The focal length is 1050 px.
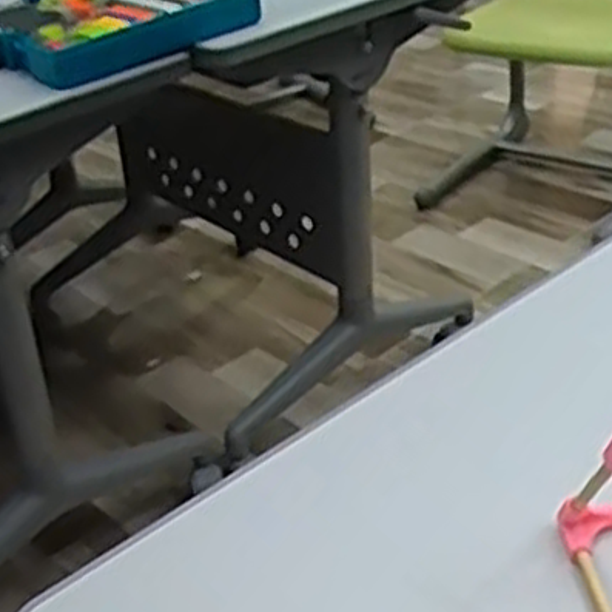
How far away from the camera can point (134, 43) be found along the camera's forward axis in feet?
3.39

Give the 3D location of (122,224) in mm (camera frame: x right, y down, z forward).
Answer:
(-326, -145, 1842)

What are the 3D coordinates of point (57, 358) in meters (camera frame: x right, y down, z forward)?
(-0.427, 0.090, 1.785)

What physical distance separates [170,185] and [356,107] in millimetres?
552

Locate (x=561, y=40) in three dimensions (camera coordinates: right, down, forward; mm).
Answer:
(478, -497, 1984)

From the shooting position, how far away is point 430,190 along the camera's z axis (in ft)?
6.91

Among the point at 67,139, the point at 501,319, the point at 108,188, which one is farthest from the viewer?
the point at 108,188

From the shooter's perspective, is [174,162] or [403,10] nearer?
[403,10]

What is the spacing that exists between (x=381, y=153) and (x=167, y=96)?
0.94m

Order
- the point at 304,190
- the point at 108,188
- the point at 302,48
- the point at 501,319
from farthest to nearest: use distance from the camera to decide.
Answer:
the point at 108,188
the point at 304,190
the point at 302,48
the point at 501,319

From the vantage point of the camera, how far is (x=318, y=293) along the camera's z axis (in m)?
1.90

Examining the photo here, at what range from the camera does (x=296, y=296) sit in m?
1.94

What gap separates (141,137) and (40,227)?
0.37 m

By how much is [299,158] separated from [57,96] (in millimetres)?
498

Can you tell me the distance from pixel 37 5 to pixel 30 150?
0.771ft

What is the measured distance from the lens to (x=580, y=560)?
1.436 feet

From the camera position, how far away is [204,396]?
70.37 inches

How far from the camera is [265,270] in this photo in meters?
1.94

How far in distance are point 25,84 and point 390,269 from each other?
930mm

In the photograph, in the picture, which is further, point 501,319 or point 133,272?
point 133,272

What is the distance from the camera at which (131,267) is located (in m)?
2.06

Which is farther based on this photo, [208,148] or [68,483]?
[208,148]

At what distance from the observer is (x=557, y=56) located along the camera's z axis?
6.589 ft
